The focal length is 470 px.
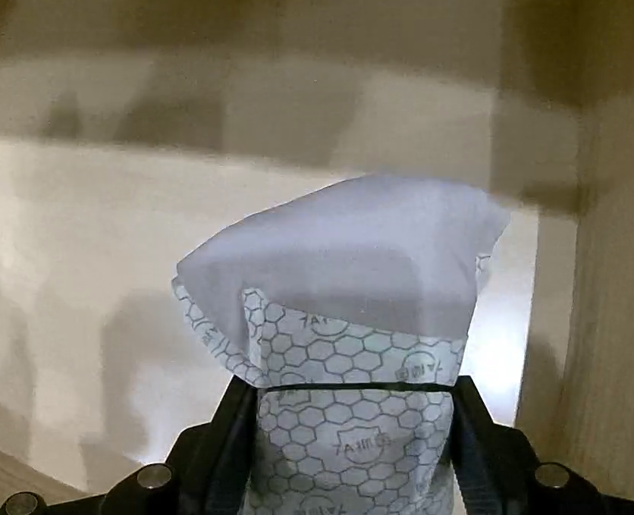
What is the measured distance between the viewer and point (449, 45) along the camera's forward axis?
212mm

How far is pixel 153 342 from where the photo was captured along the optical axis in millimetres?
193

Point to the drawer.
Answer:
(619, 284)

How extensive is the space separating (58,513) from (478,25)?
0.26 metres

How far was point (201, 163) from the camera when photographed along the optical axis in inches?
8.17

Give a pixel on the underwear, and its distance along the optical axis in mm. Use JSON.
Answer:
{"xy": [346, 352], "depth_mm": 102}

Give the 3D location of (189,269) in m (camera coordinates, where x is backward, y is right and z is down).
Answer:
(-0.119, -0.033, 0.003)

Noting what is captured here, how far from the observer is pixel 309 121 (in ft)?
0.68

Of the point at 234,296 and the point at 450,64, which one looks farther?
the point at 450,64

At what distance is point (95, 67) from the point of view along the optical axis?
0.23 meters

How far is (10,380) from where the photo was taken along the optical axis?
0.19 meters

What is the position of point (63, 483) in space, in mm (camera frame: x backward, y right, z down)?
(-182, -124, 107)

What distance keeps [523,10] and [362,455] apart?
234mm

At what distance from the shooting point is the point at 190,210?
203 millimetres

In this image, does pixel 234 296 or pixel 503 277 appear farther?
pixel 503 277

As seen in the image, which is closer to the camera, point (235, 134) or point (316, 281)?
point (316, 281)

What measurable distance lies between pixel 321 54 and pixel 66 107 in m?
0.14

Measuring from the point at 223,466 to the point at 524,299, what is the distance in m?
0.15

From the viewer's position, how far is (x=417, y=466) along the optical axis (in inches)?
3.72
